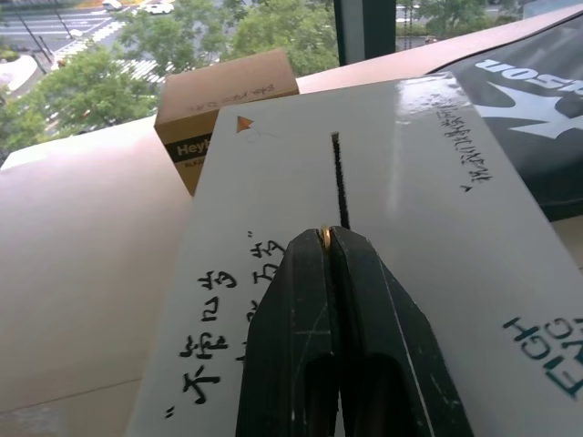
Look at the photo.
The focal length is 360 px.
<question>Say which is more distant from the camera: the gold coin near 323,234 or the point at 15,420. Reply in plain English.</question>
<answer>The point at 15,420 is farther.</answer>
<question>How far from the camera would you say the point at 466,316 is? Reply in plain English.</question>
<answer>Around 95 millimetres.</answer>
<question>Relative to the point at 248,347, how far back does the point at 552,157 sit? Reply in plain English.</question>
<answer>That's about 176 millimetres.</answer>
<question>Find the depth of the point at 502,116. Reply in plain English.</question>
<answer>273 millimetres or so.</answer>
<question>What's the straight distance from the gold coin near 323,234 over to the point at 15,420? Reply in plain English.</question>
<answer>I get 233 millimetres.</answer>
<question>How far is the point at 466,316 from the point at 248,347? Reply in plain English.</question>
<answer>roughly 64 millimetres</answer>
